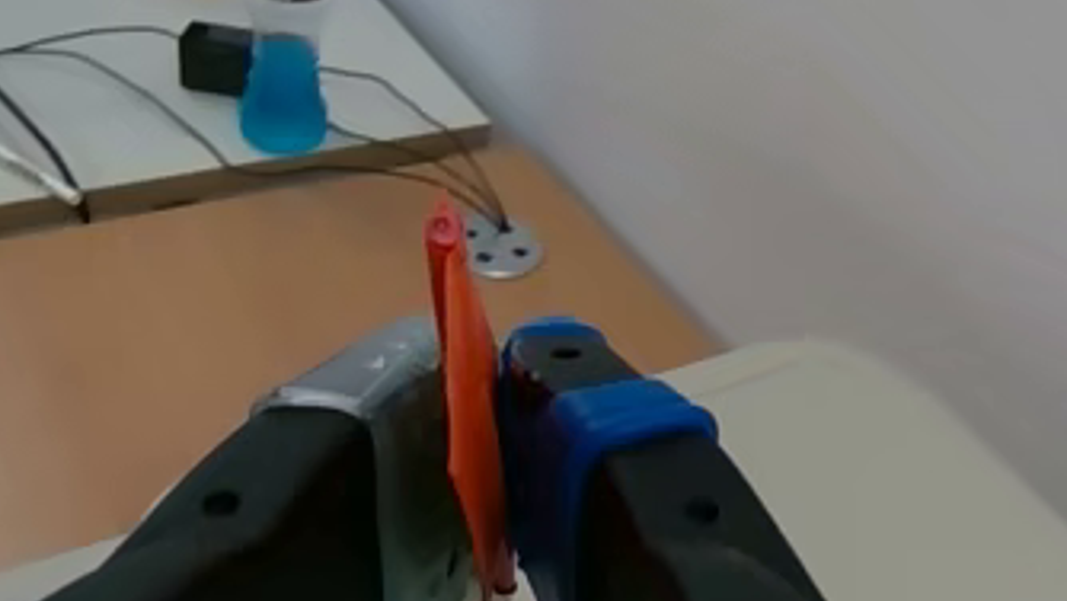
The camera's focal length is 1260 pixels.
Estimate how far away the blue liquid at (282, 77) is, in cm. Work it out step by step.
Actual size: about 8.9 cm
Edges: (282, 36), (282, 151)
Apparent size = 151 - 36 = 115 px
Depth = focal length * actual size / apparent size = 1260 * 8.9 / 115 = 97.5 cm
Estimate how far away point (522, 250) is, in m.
0.972
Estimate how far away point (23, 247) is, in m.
0.855
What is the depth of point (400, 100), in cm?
107.0
